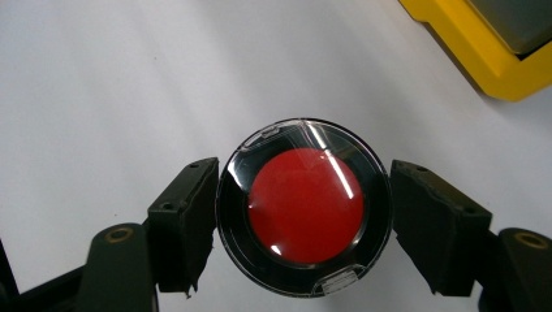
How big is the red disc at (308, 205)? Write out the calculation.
Real size ≈ 3.3 cm
Edge pixels: (248, 198), (362, 212)
Size in pixels = √((362 − 248)² + (212 − 198)²) = 115 px
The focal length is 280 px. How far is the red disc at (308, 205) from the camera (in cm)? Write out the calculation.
Distance from the camera = focal length × real size / size in pixels = 280 × 3.3 / 115 = 8.0 cm
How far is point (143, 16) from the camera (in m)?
0.20
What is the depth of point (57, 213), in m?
0.17
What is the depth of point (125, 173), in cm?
17.5
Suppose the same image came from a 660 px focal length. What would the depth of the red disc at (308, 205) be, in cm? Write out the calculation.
Distance from the camera = focal length × real size / size in pixels = 660 × 3.3 / 115 = 18.9 cm
